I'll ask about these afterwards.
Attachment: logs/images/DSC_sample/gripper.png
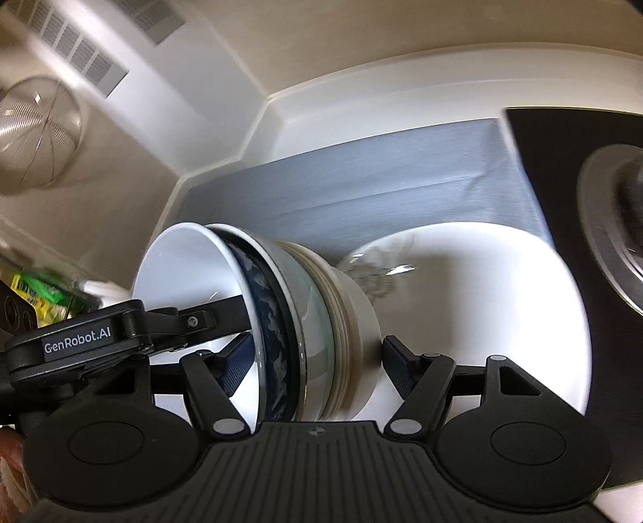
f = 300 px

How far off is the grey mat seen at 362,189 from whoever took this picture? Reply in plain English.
Somewhere near 34.3 cm.
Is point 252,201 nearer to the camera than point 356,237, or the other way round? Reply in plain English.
Point 356,237 is in front.
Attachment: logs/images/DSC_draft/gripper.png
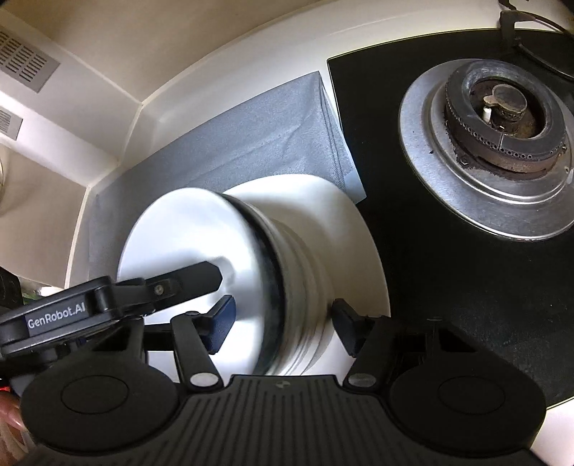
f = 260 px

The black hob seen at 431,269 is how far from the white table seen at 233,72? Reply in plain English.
The distance is about 42.5 cm.
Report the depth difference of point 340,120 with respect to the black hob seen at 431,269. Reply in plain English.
Estimated 7.4 cm.
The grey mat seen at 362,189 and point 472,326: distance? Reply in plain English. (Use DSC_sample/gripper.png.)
Around 20.4 cm, point to point.
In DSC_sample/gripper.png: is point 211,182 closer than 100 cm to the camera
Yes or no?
yes
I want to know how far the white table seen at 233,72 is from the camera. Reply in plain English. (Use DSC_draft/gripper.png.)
It's 39.1 cm away.
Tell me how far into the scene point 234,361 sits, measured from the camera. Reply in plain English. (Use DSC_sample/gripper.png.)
Around 10.4 cm.
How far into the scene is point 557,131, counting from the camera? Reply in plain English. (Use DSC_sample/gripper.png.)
Point 557,131 sits about 24.2 cm away.
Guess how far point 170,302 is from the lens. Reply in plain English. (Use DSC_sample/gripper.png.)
16.2 cm from the camera.
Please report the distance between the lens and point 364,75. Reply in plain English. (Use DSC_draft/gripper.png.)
I'd estimate 26.2 cm.
